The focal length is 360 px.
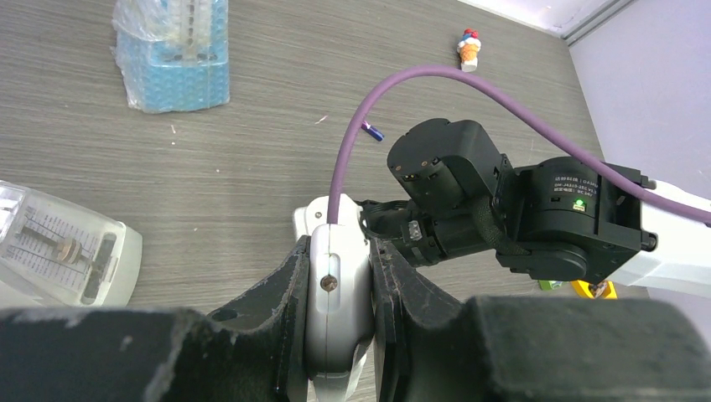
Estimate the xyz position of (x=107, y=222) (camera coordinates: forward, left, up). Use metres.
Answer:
(0.275, 0.190, -0.016)

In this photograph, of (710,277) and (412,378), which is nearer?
(412,378)

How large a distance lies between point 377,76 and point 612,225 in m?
0.426

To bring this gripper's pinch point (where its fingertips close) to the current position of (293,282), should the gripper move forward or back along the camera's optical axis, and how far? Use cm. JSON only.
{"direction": "back", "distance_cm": 5.4}

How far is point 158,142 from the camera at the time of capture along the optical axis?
0.397 m

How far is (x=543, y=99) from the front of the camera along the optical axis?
0.763 meters

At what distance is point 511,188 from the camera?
0.887 feet

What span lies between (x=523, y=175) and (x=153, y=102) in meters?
0.373

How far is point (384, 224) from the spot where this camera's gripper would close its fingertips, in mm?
182

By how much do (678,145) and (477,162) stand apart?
0.738 meters

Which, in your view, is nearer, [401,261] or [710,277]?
[401,261]

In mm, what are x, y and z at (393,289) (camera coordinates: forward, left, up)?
(92, -10, -22)

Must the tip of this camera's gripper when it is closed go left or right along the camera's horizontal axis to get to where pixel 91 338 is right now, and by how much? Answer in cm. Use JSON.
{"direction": "left", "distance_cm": 2.0}

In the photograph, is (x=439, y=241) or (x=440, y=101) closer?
(x=439, y=241)

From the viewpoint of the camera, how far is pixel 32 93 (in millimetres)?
358

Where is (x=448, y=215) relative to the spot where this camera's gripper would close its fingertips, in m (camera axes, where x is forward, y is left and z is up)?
(0.132, -0.075, 0.008)

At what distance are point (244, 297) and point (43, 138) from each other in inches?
15.52

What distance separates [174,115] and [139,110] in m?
0.035

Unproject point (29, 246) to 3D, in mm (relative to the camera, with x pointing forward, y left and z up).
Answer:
(187, 170, -23)

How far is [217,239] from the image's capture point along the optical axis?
0.394 m

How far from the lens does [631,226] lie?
9.07 inches

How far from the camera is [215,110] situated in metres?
0.437

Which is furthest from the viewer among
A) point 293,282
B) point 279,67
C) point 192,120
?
point 279,67

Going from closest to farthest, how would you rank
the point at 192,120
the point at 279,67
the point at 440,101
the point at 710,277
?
the point at 710,277 < the point at 192,120 < the point at 279,67 < the point at 440,101

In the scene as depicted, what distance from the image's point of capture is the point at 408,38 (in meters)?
0.633

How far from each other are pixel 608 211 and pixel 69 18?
55.1cm

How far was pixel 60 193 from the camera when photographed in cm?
34.4
